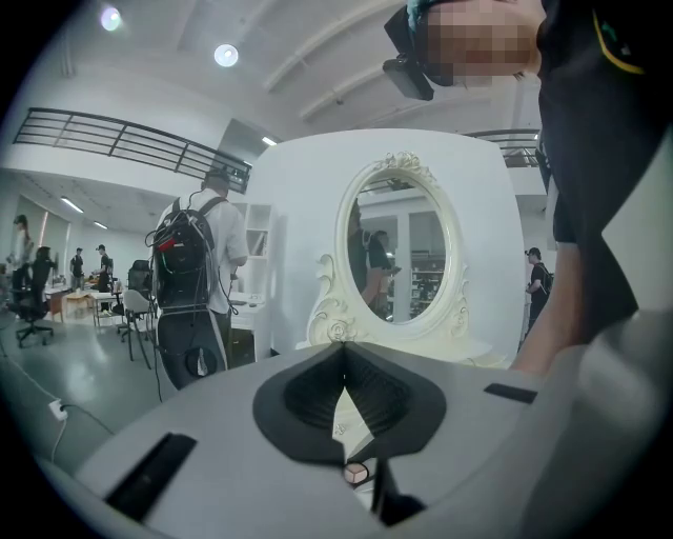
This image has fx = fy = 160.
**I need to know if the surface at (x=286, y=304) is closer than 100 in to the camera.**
Yes

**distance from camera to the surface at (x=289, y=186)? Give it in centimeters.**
Approximately 221.6 cm

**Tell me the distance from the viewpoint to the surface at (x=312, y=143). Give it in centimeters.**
Approximately 204.5 cm

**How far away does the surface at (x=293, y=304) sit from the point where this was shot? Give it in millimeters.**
Approximately 1812 mm

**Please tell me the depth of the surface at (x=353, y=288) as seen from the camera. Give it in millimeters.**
Approximately 511 mm

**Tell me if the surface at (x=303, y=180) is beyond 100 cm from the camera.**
Yes

